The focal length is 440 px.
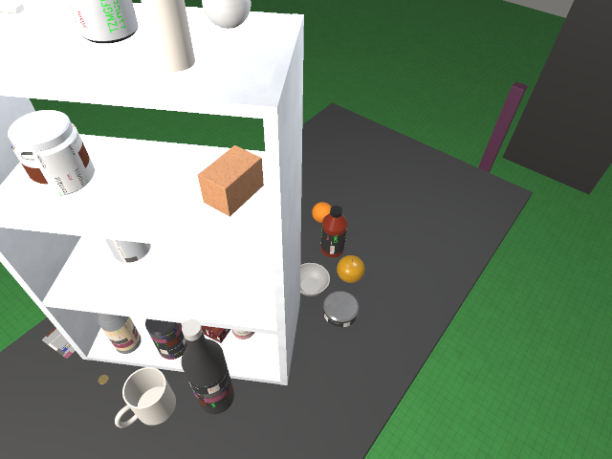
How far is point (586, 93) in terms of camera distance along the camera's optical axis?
2.308 m

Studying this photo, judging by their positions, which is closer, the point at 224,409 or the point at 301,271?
the point at 224,409

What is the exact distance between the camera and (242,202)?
2.149ft

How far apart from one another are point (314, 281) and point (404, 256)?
0.859ft

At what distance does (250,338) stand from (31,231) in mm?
494

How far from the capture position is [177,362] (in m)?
0.975

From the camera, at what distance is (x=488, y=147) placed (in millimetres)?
2347

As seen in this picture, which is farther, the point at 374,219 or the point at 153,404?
the point at 374,219

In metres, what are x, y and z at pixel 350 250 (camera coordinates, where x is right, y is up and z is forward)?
(0.122, -0.056, 1.209)

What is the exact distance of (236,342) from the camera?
39.71 inches

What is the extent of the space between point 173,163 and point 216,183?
149mm

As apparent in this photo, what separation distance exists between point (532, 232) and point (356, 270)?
1736 millimetres

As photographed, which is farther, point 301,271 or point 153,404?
point 301,271

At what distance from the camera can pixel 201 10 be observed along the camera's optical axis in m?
0.568

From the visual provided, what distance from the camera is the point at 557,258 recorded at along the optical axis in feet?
7.575

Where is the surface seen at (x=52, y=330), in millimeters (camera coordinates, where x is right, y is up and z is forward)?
(-595, -236, 1036)

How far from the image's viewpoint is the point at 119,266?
86.3cm
